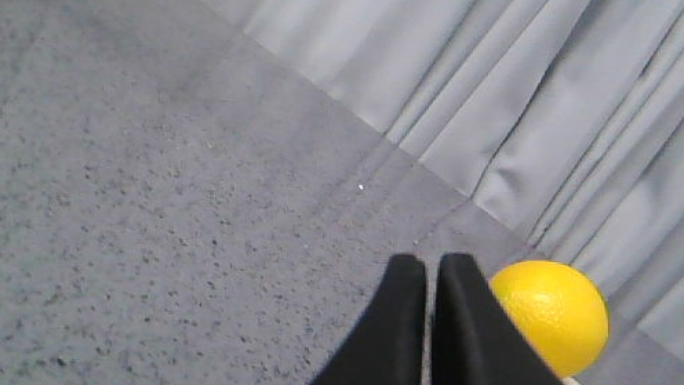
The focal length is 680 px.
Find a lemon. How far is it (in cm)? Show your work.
Position in the image: (557, 308)
Endpoints: (522, 262), (596, 358)
Span in the image = sqrt((596 - 522)^2 + (358 - 262)^2) = 121 px
Real span: about 6.8 cm
Distance from the camera = focal length * real span / span in the image = 680 * 6.8 / 121 = 38.2 cm
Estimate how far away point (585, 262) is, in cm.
80.3
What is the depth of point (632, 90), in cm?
74.2
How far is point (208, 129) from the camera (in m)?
0.455
